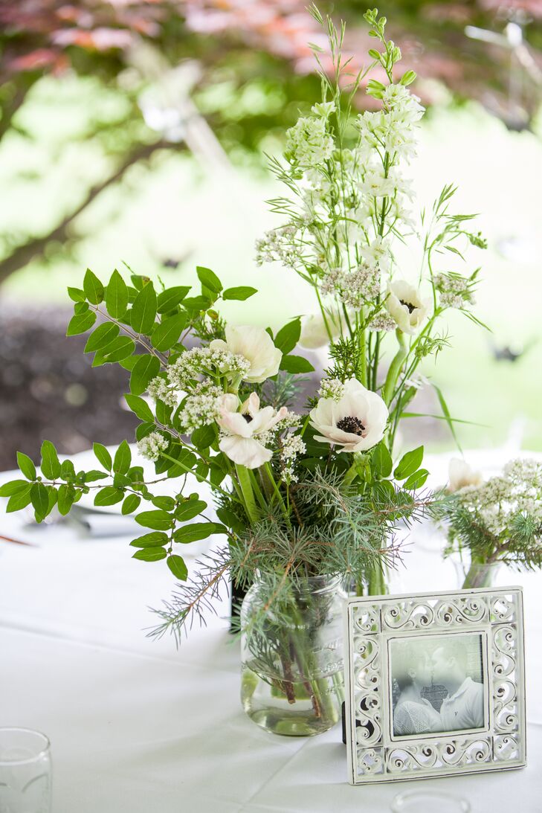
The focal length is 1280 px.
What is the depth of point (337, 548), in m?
1.11
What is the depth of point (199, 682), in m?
1.31
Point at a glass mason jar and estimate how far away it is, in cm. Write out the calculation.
Position in the image: (294, 657)
Opposite edges: (289, 735), (297, 582)
Size in the image = √((297 − 289)² + (735 − 582)²) = 153 px
Physical size ≈ 13.8 cm
Distance from the camera = focal length × physical size ÷ size in the image = 1280 × 13.8 ÷ 153 = 115.5 cm
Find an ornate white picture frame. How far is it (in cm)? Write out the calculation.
Position in the image: (437, 646)
Opposite edges: (378, 780), (492, 588)
Size in the image = √((492 − 378)² + (780 − 588)²) = 223 px
Physical size ≈ 19.4 cm
Distance from the camera = focal length × physical size ÷ size in the image = 1280 × 19.4 ÷ 223 = 111.4 cm
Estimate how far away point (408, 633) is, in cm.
111.3
